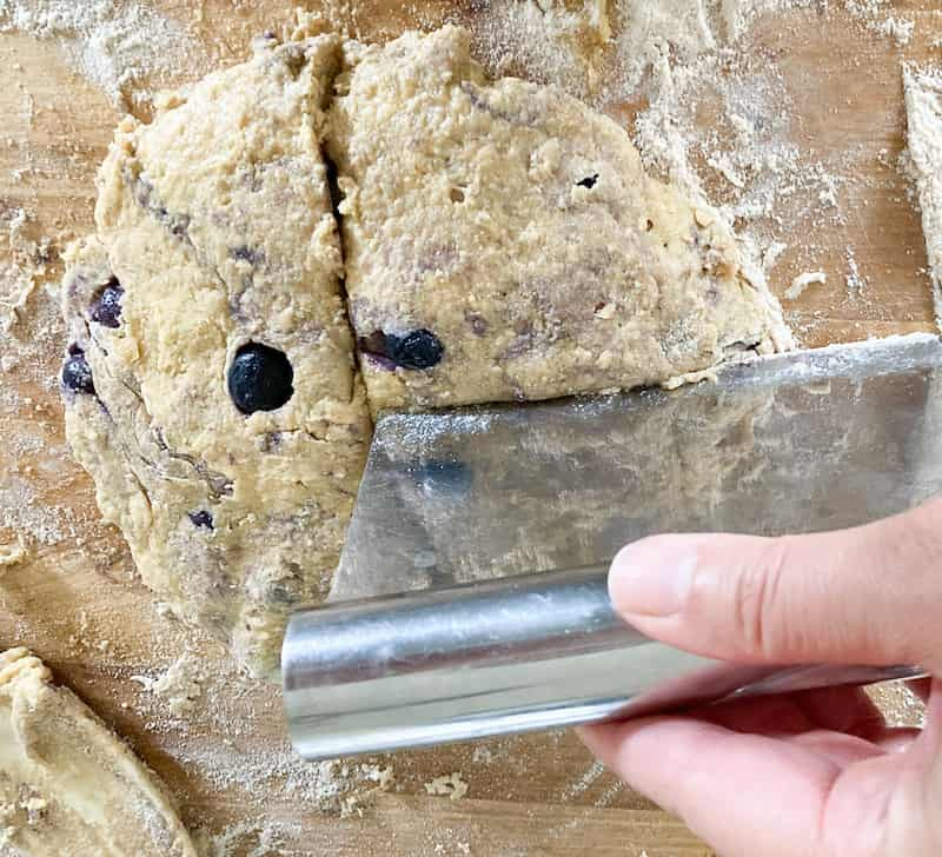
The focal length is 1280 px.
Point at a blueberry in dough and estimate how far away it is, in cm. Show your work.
Location: (404, 349)
Edges: (360, 346), (444, 351)
Size in pixels = √((444 - 360)² + (351 - 346)²) = 84 px
Physical size ≈ 2.0 cm
Depth = focal length × physical size / size in pixels = 1280 × 2.0 / 84 = 30.5 cm
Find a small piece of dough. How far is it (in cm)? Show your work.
Location: (521, 239)
Edges: (330, 133), (778, 349)
Size in pixels = √((778 - 330)² + (349 - 133)²) = 497 px
Physical size ≈ 11.7 cm
Depth = focal length × physical size / size in pixels = 1280 × 11.7 / 497 = 30.1 cm
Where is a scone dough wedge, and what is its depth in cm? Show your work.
Location: (223, 347)
Edges: (218, 74), (241, 663)
Size in pixels = √((241 - 218)² + (663 - 74)²) = 589 px
Physical size ≈ 14.1 cm
Depth = focal length × physical size / size in pixels = 1280 × 14.1 / 589 = 30.6 cm
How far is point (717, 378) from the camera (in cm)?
31.2
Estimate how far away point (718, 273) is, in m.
0.31
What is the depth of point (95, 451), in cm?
33.3
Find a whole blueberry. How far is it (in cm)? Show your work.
Location: (260, 378)
Edges: (253, 412), (264, 345)
Size in pixels = √((264 - 253)² + (412 - 345)²) = 68 px
Physical size ≈ 1.6 cm
Depth = focal length × physical size / size in pixels = 1280 × 1.6 / 68 = 30.1 cm
